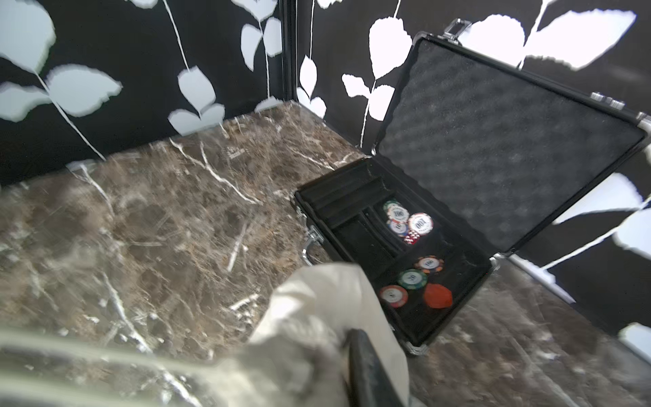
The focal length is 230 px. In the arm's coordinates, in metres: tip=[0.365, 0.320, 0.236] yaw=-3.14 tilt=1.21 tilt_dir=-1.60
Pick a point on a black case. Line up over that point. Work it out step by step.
Black case: pixel (493, 146)
Where the gripper would land: (305, 398)
Offset right in the picture ≈ 0.247 m
Offset up in the picture ≈ 0.259 m
Picture right, in the arm's axes = (cos(yaw), sin(yaw)) = (cos(-3.14), sin(-3.14)) = (-1.000, -0.002)
Picture up, in the arm's axes = (-sin(yaw), cos(yaw)) = (0.002, -1.000)
Move = offset right × picture right + offset up × picture up = 0.247 × (-1.000, -0.002) + 0.259 × (0.002, -1.000) = (-0.246, -0.259) m
Target = tip + move = (0.365, 0.320) + (-0.246, -0.259) = (0.119, 0.061) m
Distance to move = √((-0.246)² + (-0.259)²) = 0.357 m
Lined up to begin with (within 0.02 m)? 0.357 ≥ 0.02, so no
